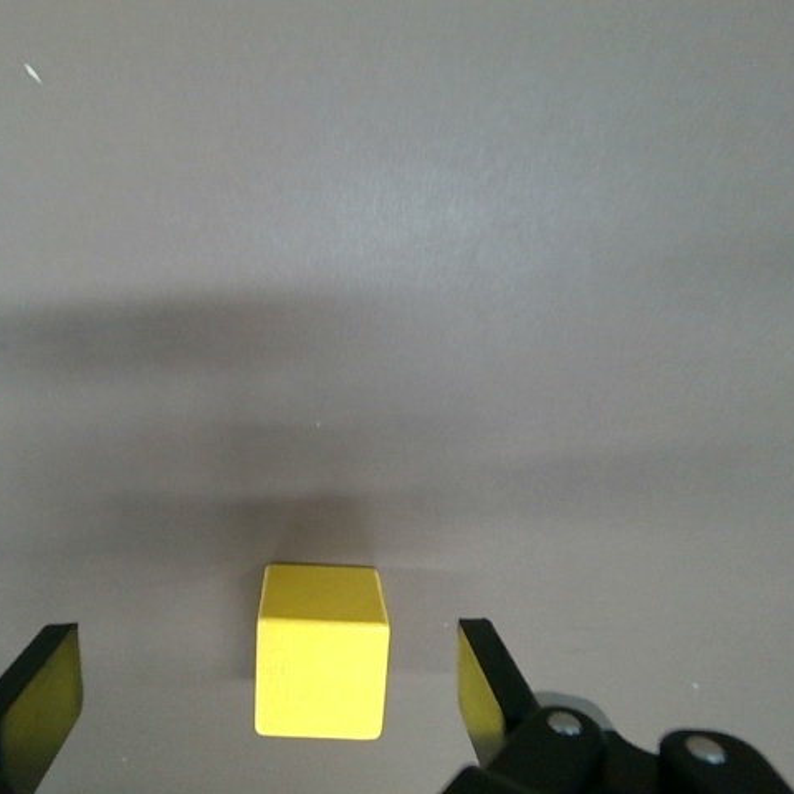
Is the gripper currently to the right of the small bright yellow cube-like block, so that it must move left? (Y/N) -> N
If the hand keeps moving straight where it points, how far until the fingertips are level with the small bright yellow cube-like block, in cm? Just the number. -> 6.3
